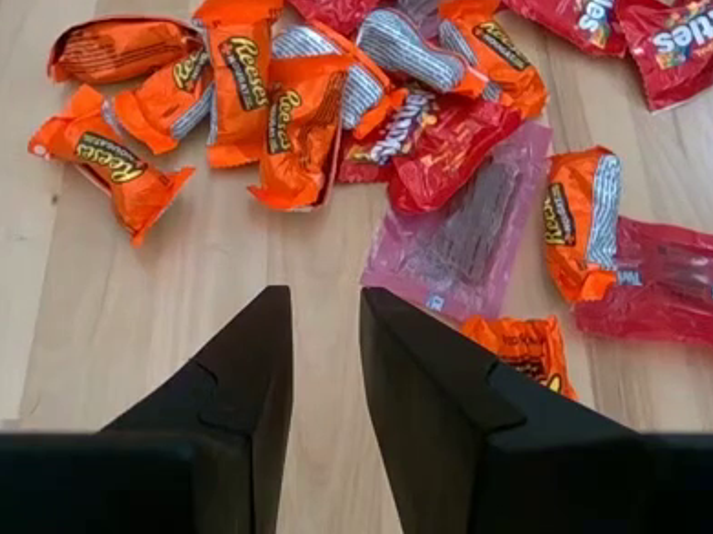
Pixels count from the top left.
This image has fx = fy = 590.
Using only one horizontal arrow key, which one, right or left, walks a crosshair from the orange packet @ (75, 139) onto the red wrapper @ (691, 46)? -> right
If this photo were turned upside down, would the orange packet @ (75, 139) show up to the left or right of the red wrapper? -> right
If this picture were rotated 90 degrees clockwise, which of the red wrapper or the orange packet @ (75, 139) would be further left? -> the orange packet
